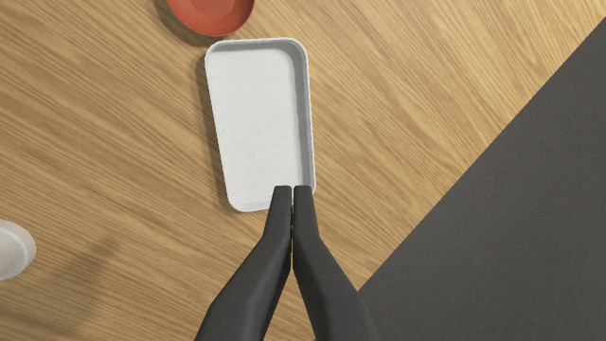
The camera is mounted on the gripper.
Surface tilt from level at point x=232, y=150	0°
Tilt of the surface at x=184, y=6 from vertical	56°
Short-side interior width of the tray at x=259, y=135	0.13 metres
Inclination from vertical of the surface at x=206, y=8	90°
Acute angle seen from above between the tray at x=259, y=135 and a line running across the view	86°
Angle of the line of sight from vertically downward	22°
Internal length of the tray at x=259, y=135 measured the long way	0.24 metres
